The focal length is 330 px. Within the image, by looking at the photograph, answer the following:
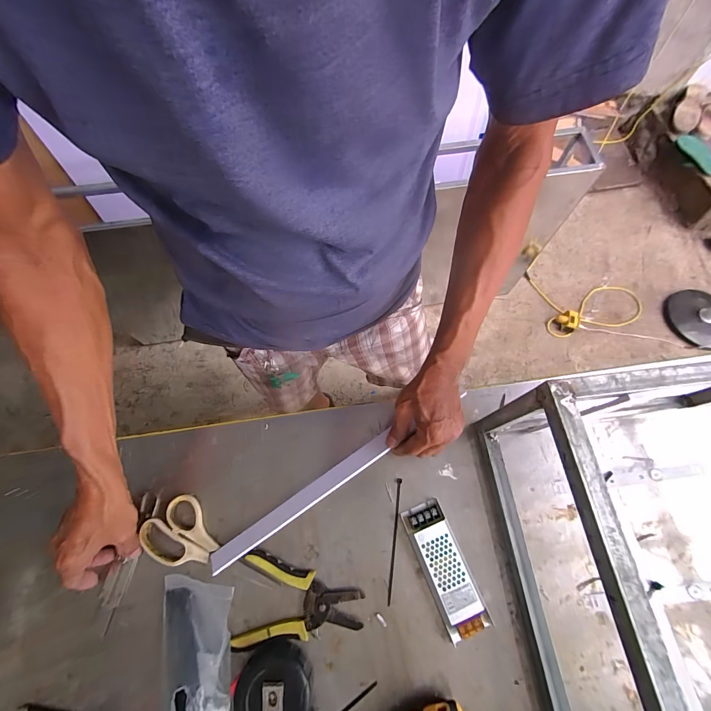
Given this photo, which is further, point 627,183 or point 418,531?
point 627,183

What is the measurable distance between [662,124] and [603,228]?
612mm

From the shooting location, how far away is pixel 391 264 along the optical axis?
34.5cm

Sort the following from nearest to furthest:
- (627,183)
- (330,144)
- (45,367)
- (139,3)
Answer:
(139,3), (330,144), (45,367), (627,183)

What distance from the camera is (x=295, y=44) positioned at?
15.2 cm

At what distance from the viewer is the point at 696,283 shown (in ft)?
5.073

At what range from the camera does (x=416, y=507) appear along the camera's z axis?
0.446 meters

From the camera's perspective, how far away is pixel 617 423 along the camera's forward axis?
499mm

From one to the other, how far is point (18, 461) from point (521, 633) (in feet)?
2.308

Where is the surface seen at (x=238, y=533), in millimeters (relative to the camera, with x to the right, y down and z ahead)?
(-152, 232, 437)

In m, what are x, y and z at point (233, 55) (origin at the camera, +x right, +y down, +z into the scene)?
(-0.058, -0.143, 0.160)

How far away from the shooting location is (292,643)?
0.384 m

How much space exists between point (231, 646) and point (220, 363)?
3.475ft

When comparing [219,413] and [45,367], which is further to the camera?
[219,413]

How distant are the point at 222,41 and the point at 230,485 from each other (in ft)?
1.510

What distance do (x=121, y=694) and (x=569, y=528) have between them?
569 mm

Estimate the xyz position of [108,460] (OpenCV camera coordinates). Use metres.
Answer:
(-0.267, 0.114, 0.362)

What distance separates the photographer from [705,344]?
4.375 feet

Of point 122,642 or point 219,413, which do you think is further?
point 219,413

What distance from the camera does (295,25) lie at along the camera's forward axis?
0.479 feet

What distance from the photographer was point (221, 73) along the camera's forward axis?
0.539ft

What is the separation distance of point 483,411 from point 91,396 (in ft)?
1.608

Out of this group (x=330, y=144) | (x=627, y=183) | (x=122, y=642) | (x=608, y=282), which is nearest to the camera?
(x=330, y=144)
